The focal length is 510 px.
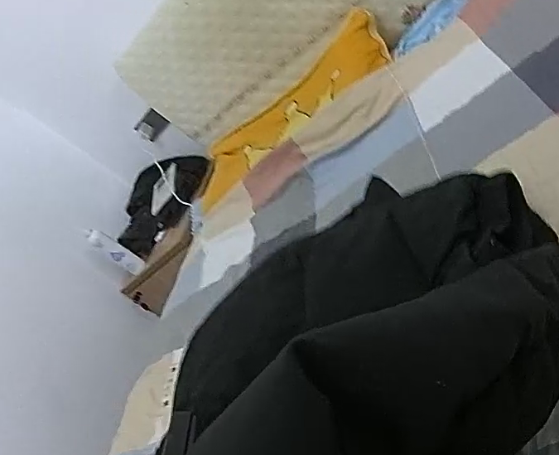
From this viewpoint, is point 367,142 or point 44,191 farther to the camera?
point 44,191

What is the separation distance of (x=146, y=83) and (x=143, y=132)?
0.305 meters

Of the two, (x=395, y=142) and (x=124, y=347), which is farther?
(x=124, y=347)

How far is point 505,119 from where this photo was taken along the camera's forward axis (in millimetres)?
652

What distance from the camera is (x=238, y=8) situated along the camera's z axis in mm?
1272

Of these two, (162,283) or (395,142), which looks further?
(162,283)

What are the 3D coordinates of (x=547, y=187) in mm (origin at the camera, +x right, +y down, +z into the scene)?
(300, -52, 516)

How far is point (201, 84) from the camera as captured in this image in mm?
1446

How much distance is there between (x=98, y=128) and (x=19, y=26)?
492mm

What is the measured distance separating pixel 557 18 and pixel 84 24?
1369 mm

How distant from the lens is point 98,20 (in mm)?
1465

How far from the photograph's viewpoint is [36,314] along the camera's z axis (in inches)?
58.14

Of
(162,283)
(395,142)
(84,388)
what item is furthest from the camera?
(162,283)

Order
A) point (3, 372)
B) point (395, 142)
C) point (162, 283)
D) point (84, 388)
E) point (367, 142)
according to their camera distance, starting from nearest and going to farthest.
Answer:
1. point (395, 142)
2. point (367, 142)
3. point (3, 372)
4. point (84, 388)
5. point (162, 283)

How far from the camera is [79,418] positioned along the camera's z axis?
1.423 metres

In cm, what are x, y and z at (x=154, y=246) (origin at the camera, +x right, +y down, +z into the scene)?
(-41.5, 6.0, 167.0)

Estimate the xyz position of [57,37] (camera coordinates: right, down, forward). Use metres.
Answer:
(-0.722, -0.661, 1.526)

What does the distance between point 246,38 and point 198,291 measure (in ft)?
2.265

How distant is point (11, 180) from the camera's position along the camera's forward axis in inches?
63.38

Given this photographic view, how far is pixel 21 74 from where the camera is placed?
5.401 feet

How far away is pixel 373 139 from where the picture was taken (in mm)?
939

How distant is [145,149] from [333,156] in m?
1.009

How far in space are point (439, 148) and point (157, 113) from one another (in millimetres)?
1048
